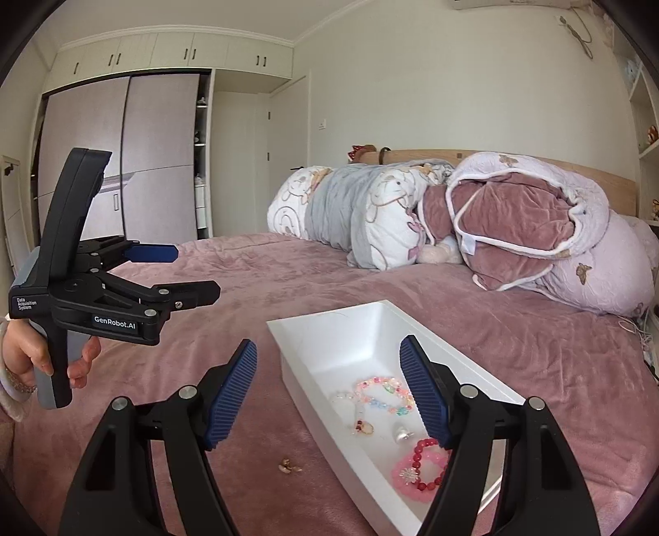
Query: the depth at the spot at pixel (409, 143) (inches)? Digits only.
Result: 55.2
Query: Can you tell how far the spot at pixel (260, 369) is from the camera (inches)? Digits only.
Result: 13.0
Query: Check whether the spot at pixel (144, 166) lies at a greater depth than the spot at pixel (385, 426). Reply YES or NO.
Result: YES
Query: Is the spot at pixel (426, 383) nearer the camera than the spot at pixel (175, 230) is? Reply YES or NO.
Result: YES
Query: What's the camera depth reading for the spot at pixel (328, 354) (inches)? Digits only.
Result: 14.2
